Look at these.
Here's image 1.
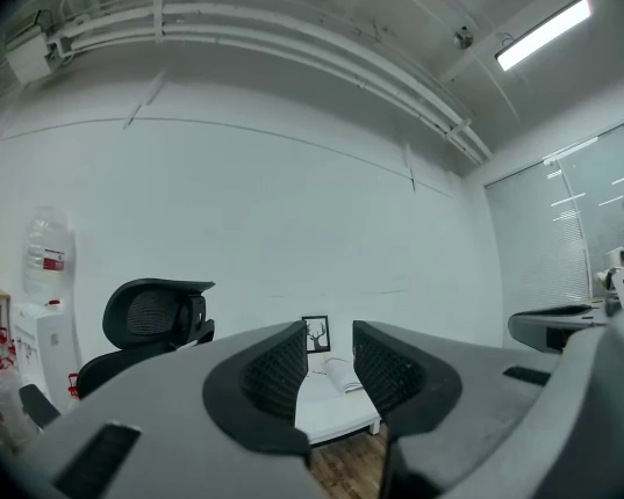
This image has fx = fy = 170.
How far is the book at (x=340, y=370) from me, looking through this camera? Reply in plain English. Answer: 671 millimeters.
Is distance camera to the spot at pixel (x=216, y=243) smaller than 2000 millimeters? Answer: Yes
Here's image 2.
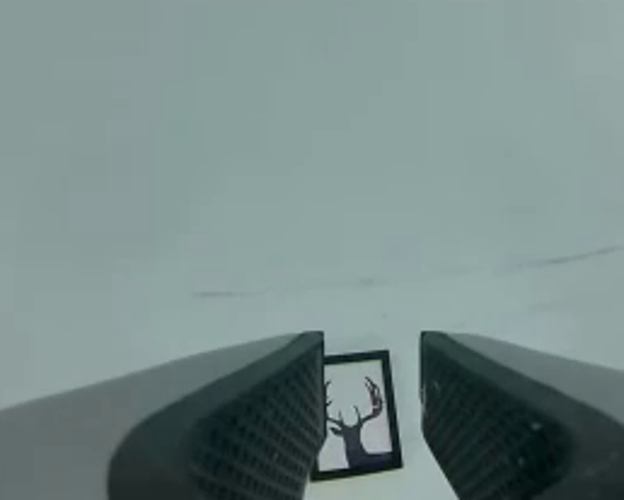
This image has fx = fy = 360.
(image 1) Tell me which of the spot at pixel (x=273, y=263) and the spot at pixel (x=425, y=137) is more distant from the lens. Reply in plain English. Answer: It's the spot at pixel (x=425, y=137).
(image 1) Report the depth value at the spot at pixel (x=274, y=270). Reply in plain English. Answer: Around 1000 millimeters.
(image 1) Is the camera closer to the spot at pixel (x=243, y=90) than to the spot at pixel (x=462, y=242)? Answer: Yes
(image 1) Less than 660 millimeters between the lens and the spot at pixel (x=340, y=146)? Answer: No
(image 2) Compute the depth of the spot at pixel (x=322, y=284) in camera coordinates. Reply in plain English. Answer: About 650 millimeters.
